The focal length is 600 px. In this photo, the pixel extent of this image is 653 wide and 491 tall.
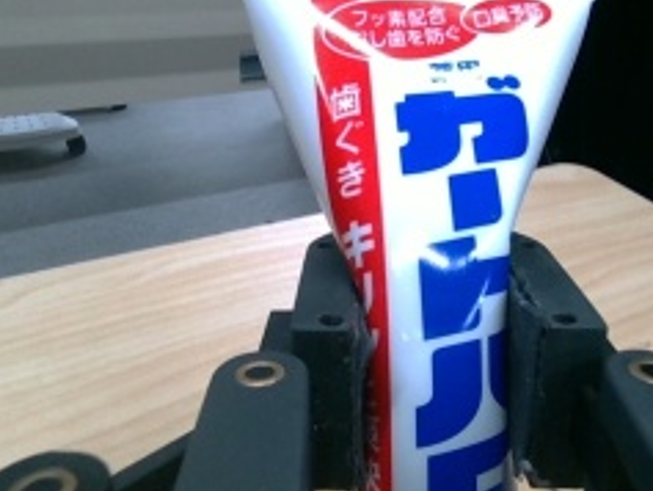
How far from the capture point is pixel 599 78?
129.7 cm

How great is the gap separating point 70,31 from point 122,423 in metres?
1.108

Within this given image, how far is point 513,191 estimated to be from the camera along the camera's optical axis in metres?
0.087

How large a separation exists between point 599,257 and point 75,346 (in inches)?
11.85

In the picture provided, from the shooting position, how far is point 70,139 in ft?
5.688

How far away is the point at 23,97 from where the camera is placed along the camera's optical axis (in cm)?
118.9

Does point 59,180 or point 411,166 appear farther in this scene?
point 59,180

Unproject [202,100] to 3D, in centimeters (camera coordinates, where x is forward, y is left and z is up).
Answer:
(218.6, 44.4, 52.2)

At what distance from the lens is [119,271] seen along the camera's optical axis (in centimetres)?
32.8

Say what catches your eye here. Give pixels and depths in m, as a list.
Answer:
- white toothpaste tube [450,191]: 0.085 m

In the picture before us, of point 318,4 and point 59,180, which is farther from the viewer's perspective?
point 59,180

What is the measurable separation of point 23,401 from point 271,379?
0.727 ft

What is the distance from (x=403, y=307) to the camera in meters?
0.083

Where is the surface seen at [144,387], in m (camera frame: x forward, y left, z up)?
(0.261, 0.078, -0.061)

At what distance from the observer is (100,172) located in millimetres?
1693

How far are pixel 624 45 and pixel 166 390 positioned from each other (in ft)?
4.210

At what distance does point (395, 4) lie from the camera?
0.285 ft
